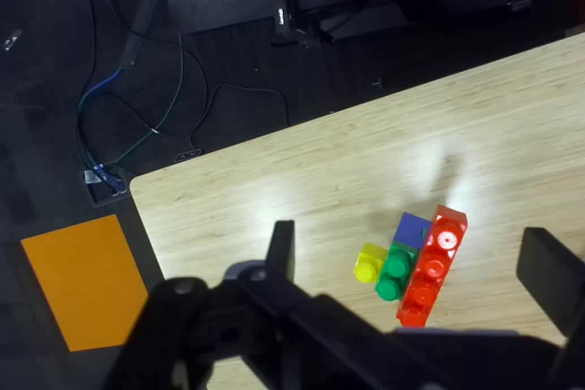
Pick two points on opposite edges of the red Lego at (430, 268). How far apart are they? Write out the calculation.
Actual size: about 3.2 cm
Opposite edges: (416, 263), (446, 275)
Size in the image = sqrt((446 - 416)^2 + (275 - 263)^2) = 32 px
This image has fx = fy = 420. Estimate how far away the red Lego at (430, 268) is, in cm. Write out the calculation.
Depth = focal length * actual size / size in the image = 420 * 3.2 / 32 = 42.0 cm
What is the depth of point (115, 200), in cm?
185.6
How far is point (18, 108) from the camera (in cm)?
186.3
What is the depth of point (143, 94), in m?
1.67
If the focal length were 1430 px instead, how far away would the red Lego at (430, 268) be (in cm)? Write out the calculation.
Depth = focal length * actual size / size in the image = 1430 * 3.2 / 32 = 143.0 cm
